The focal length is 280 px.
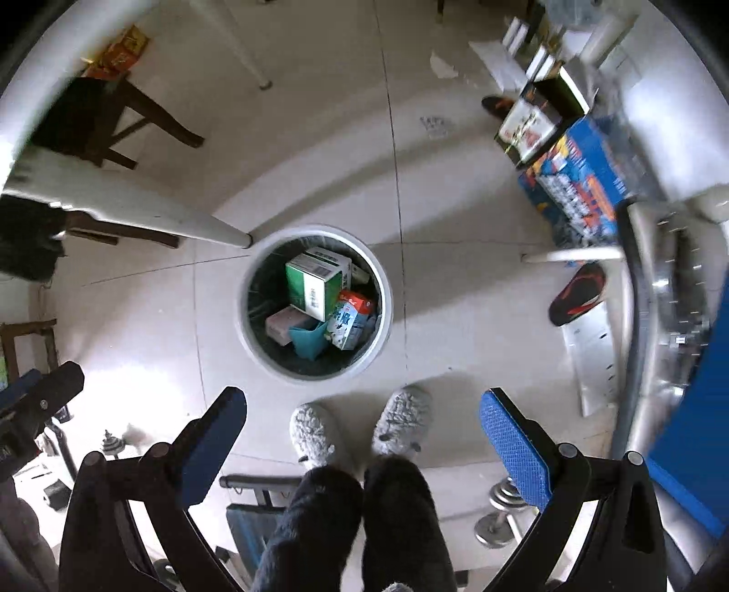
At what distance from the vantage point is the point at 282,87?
26.48 inches

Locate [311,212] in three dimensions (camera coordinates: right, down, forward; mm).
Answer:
(-129, -250, 680)

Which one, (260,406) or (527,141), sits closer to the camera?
(527,141)

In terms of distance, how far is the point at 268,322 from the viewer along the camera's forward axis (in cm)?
46.1

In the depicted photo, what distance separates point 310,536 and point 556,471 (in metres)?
0.398

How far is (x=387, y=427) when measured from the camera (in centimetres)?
60.8

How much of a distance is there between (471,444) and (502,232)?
0.563 metres

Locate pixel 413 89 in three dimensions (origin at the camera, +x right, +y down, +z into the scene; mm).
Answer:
(152, -656, 632)

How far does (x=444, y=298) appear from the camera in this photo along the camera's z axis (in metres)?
0.656

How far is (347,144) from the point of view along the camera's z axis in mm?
662

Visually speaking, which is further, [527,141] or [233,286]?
[233,286]

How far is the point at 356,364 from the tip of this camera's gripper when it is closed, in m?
0.286

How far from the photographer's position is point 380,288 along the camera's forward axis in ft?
1.354

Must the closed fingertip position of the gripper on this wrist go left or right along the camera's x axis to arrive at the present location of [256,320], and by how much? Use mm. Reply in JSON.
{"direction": "left", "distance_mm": 182}

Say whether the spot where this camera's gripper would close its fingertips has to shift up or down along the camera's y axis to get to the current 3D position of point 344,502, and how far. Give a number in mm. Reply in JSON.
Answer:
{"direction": "down", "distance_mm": 314}

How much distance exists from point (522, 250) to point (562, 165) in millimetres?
255

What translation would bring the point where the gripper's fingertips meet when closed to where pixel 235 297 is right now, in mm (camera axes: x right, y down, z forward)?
(-207, -59, 296)

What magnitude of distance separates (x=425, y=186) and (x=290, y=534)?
774mm

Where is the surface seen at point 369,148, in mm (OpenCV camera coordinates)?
(18, -431, 657)

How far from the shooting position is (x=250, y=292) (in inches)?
17.41

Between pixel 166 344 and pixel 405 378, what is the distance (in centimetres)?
74.4

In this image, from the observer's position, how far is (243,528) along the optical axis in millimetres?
635

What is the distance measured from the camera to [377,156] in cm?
65.6

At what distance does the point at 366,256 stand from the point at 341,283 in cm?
7.1
